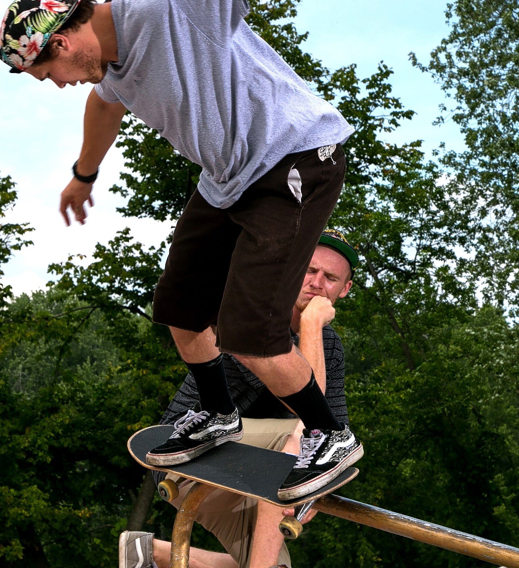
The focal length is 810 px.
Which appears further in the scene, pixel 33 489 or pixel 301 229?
pixel 33 489

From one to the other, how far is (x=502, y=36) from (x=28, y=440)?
18733 mm

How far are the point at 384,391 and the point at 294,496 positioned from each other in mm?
18145

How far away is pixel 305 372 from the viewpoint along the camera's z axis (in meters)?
2.67

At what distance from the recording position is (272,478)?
270 centimetres

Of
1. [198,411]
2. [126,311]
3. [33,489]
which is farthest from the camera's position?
[126,311]

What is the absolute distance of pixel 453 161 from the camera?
26282 millimetres

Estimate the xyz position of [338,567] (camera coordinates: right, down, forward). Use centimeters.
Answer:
(289, 1033, 2976)

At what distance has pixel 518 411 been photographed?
95.6 ft

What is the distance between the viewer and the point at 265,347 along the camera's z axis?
8.29ft

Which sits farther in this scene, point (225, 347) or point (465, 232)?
point (465, 232)

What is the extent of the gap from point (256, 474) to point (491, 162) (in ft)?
79.8

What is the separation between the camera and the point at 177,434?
116 inches

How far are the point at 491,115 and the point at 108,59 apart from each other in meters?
25.1

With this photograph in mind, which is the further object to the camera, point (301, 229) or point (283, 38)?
point (283, 38)

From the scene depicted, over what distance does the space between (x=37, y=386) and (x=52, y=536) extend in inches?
862

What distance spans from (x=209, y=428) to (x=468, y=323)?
75.9 ft

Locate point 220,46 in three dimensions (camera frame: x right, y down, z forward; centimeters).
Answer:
(-12, -72, 245)

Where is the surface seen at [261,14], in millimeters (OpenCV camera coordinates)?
(39, -6754, 20228)

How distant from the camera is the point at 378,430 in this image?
2126cm

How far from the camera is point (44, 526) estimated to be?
18499mm

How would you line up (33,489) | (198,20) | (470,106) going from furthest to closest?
(470,106)
(33,489)
(198,20)

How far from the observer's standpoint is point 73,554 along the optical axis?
20.2m
